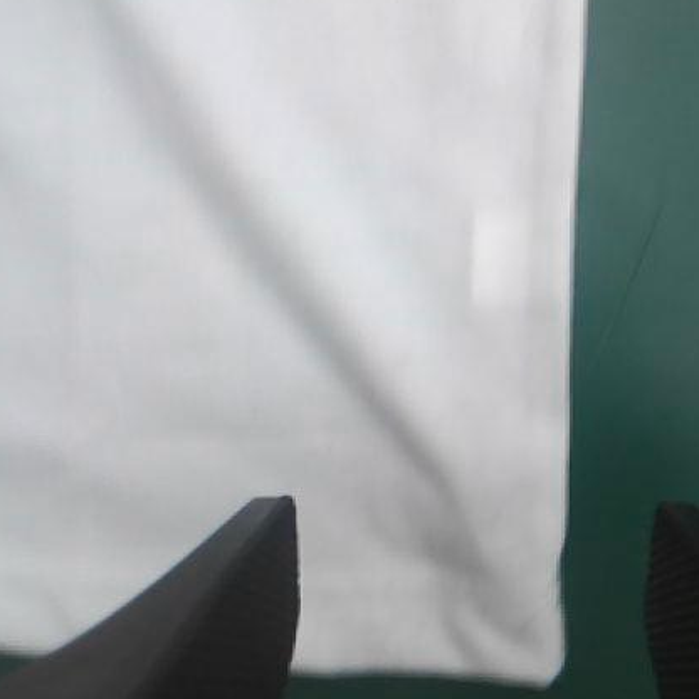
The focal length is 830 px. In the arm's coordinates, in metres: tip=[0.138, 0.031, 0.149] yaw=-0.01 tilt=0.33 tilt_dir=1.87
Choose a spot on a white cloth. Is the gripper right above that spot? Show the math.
White cloth: pixel (251, 219)
Spot straight below the gripper: (503, 461)
Gap right in the image ≈ -0.062 m
Gap up in the image ≈ 0.056 m
Image right, in the arm's axes = (cos(yaw), sin(yaw)) = (cos(-0.01), sin(-0.01)) = (1.000, -0.010)
Image up, in the arm's axes = (-sin(yaw), cos(yaw)) = (0.010, 1.000)
Move = gap right · image right + gap up · image up = -0.062 · (1.000, -0.010) + 0.056 · (0.010, 1.000) = (-0.061, 0.057) m
New position = tip + move = (0.138, 0.031) + (-0.061, 0.057) = (0.077, 0.088) m
Distance to move = √((-0.061)² + 0.057²) = 0.083 m
Lined up (within 0.02 m)? 0.083 ≥ 0.02, so no
